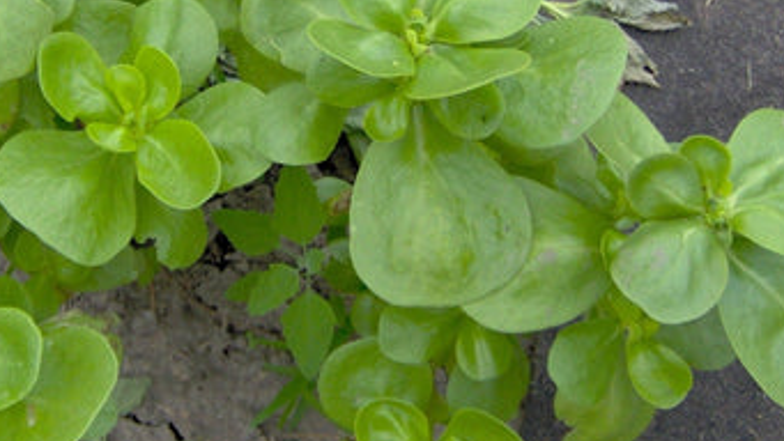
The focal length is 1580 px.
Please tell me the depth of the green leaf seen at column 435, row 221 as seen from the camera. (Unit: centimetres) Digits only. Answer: 29.6
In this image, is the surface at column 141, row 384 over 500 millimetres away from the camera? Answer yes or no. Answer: No.
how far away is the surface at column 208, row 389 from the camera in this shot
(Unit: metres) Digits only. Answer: 0.409
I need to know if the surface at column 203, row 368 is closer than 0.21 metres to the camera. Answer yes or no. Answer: No.
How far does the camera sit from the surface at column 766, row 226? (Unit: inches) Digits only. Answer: 11.5
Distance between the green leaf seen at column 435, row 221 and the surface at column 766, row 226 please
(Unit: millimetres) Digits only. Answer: 61
